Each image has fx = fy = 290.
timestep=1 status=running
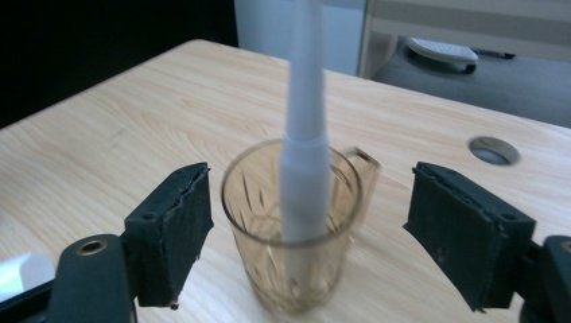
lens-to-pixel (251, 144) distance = 34.5 cm
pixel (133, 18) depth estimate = 110.5 cm
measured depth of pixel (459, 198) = 7.5 cm
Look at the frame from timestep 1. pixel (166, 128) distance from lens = 37.5 cm
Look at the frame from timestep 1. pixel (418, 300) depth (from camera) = 20.8 cm
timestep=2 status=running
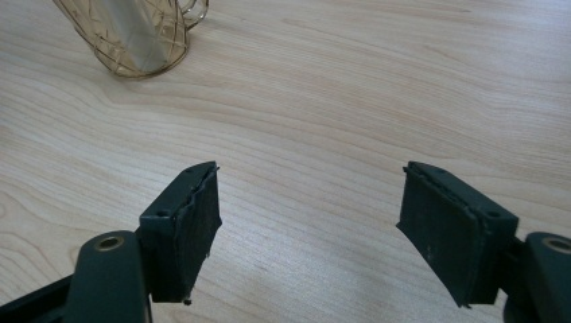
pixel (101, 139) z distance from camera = 19.1 cm
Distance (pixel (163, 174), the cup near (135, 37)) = 9.9 cm
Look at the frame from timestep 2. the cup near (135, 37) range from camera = 19.6 cm
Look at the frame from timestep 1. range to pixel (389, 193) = 28.2 cm
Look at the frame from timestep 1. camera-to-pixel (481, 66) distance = 156.1 cm
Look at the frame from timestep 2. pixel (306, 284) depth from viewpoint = 13.2 cm
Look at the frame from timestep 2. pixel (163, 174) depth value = 17.2 cm
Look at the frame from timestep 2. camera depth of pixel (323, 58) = 21.8 cm
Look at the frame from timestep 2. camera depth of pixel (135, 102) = 20.7 cm
